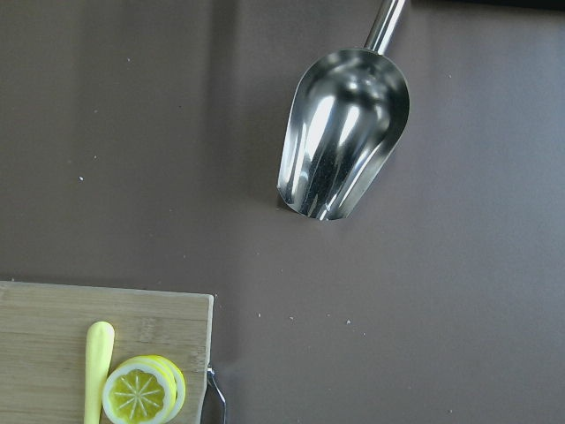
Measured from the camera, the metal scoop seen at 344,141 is 0.353 m away.
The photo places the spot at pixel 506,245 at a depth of 0.376 m.
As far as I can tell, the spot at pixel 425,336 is 0.372 m from the camera.
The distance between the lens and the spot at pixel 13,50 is 0.382 m.
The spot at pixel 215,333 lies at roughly 0.371 m from the camera.
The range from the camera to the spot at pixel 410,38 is 0.384 m.
